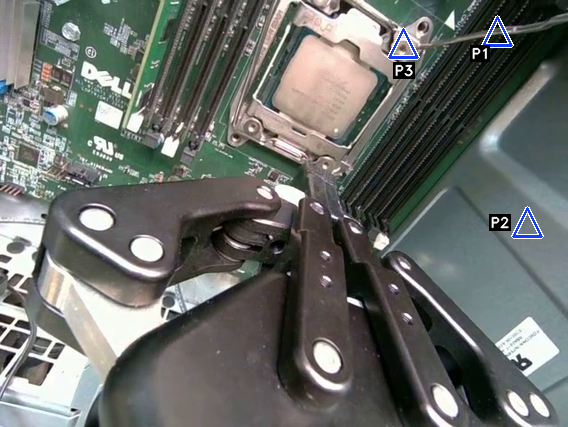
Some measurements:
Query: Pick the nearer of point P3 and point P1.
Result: Point P1.
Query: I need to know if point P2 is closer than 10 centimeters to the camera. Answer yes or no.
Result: No.
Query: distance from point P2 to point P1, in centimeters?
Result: 7.9 centimeters.
